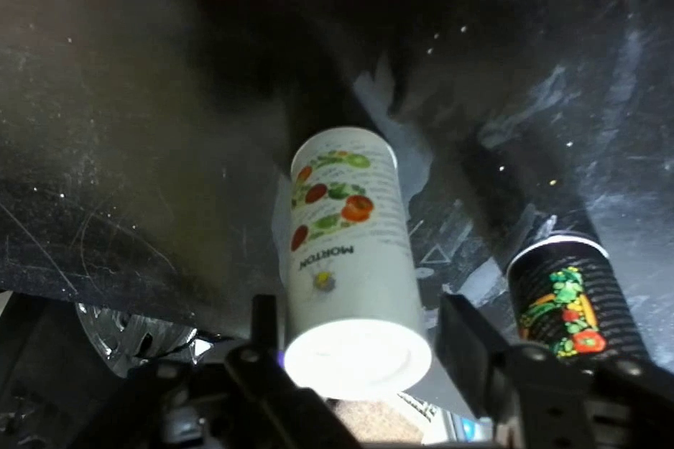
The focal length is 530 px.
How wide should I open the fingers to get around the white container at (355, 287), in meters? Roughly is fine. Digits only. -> 0.04
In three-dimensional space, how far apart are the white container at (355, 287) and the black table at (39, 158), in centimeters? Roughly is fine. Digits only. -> 14
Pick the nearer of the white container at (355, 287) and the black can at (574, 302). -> white container
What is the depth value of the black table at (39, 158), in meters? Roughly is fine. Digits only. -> 0.21
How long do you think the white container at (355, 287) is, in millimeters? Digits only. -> 95
